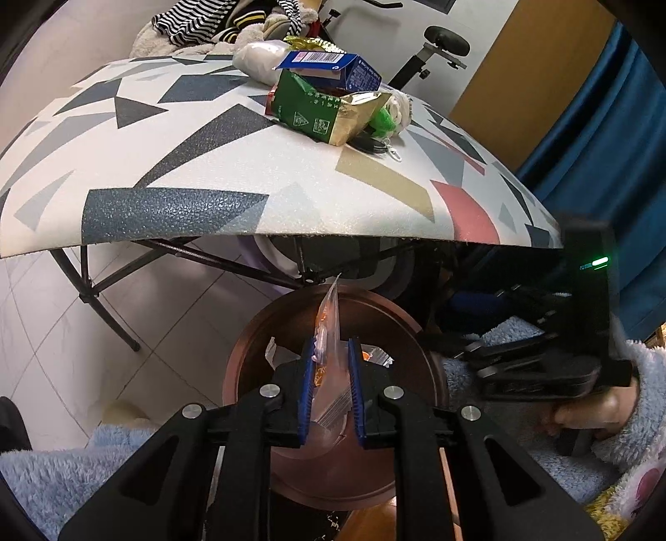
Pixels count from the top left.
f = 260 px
[request] Find the table. Give the pixel, then the depth in inches.
[reply] column 208, row 167, 5.4 inches
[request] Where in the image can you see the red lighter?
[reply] The camera can't see the red lighter from here.
[request] Which is the closer of the two, the round brown bin at column 250, row 358 or the spot at column 196, row 162? Reply in plain English.
[reply] The spot at column 196, row 162 is in front.
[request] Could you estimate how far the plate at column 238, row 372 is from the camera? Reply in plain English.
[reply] No plate in view, so I can't say.
